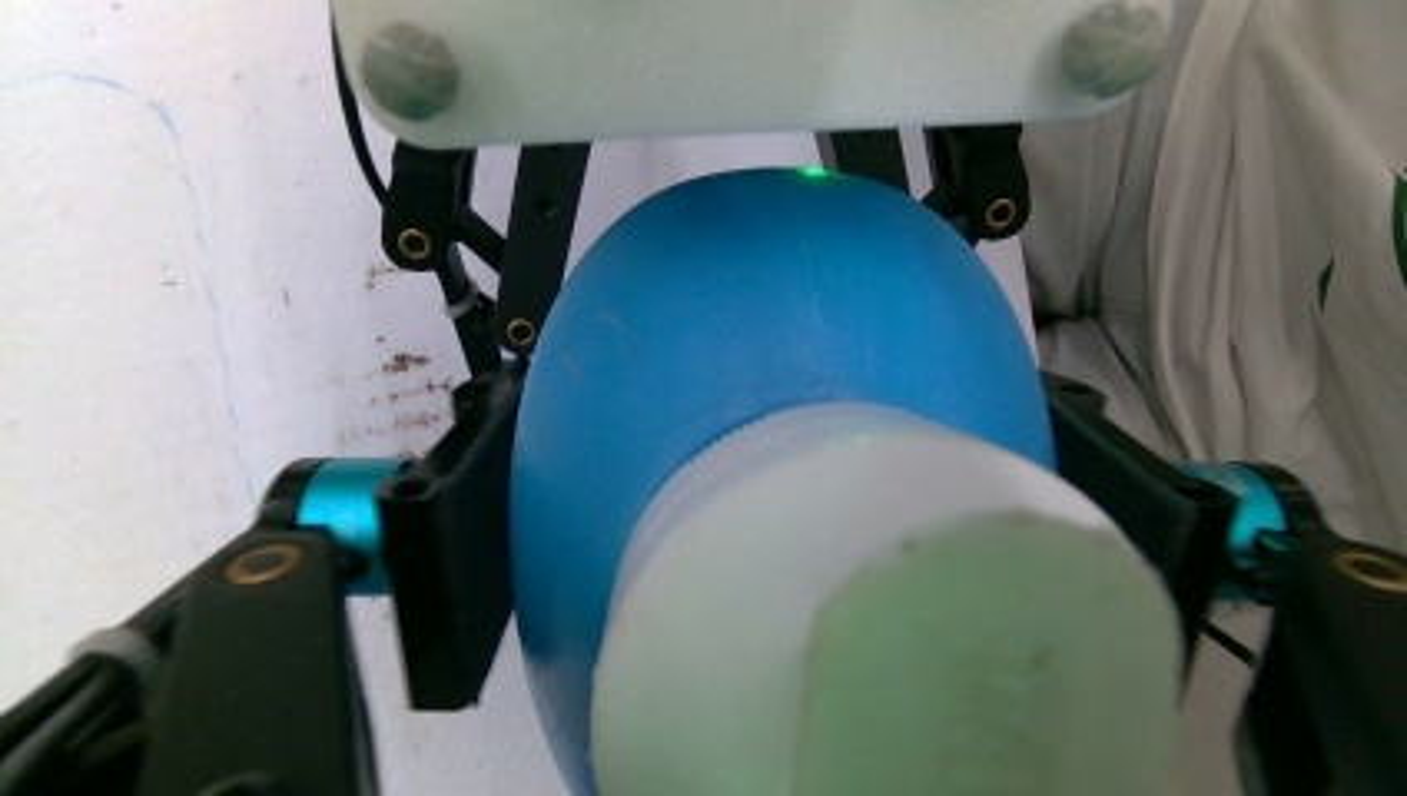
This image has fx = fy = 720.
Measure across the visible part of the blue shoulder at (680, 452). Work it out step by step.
Physical size ≈ 6.7 cm
Endpoints: (516, 570), (967, 249)
Apparent size = sqrt((967 - 516)^2 + (570 - 249)^2) = 554 px
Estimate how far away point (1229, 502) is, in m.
0.077
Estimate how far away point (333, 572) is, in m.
0.070
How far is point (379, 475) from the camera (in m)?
0.087
